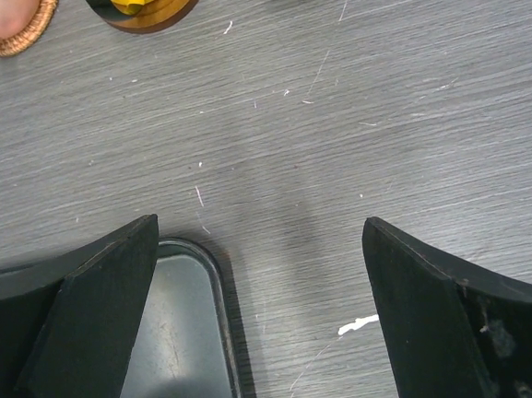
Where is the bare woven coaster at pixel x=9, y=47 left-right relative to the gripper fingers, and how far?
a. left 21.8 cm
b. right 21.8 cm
a
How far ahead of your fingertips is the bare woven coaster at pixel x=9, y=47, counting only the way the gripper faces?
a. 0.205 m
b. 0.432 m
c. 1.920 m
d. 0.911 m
a
